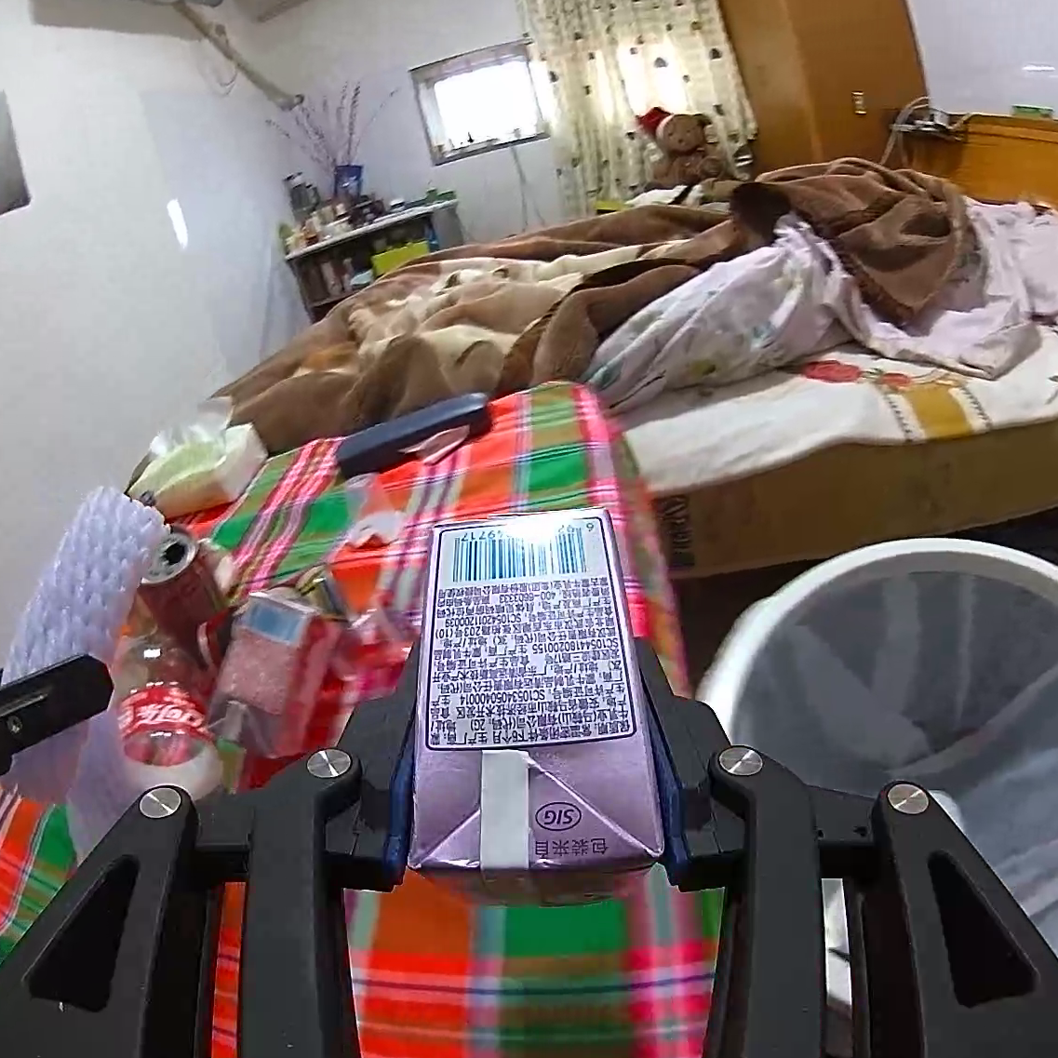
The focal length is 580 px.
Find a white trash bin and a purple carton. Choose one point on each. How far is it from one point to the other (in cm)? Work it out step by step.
White trash bin: at (955, 666), depth ≈ 25.9 cm
Purple carton: at (536, 792), depth ≈ 7.6 cm
Difference in the image plane ≈ 25.7 cm
Depth difference = 25.9 − 7.6 = 18.3 cm
Total distance = √(difference in the image plane² + depth difference²) = √(25.7² + 18.3²) = 31.5 cm
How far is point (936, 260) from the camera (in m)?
0.699
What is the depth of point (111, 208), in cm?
119.3
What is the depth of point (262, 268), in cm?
201.1
